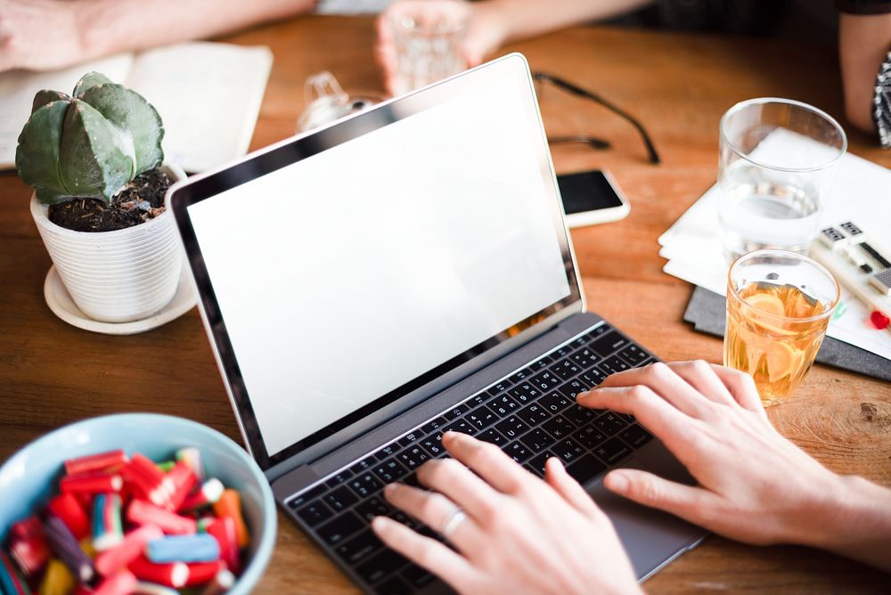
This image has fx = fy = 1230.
Measured across, the glass of water at (775, 174) comes to 0.077 meters.
The camera is separated from the black smartphone at (591, 198) by 0.871 meters.
Edge to edge, the black smartphone at (591, 198) spans 0.054 meters.
